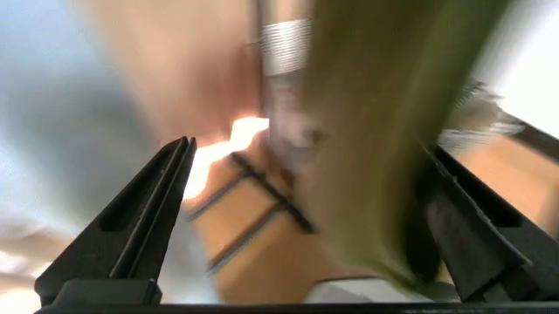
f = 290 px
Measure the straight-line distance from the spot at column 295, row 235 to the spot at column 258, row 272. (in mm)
151 millimetres
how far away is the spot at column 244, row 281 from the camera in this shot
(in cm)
78.7 centimetres
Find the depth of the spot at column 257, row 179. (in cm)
93.4 centimetres
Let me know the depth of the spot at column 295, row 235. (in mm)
850 millimetres
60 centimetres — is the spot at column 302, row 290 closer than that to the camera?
Nope
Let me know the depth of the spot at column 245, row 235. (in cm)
84.8 centimetres
